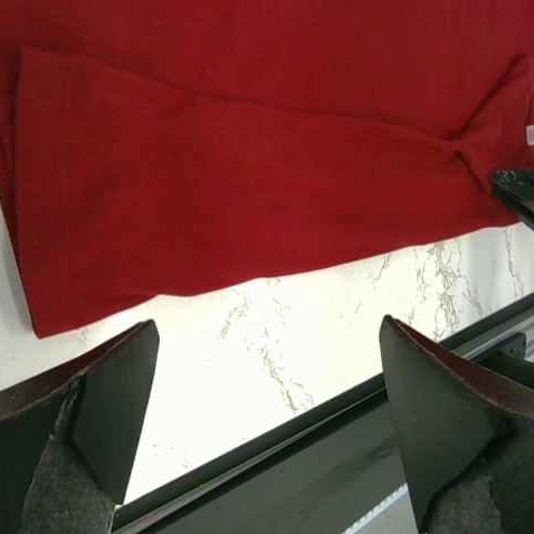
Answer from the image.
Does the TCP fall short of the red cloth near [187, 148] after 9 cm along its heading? yes
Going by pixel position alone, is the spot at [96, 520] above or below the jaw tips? below
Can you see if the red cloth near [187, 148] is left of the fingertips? yes
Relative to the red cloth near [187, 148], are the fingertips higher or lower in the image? lower
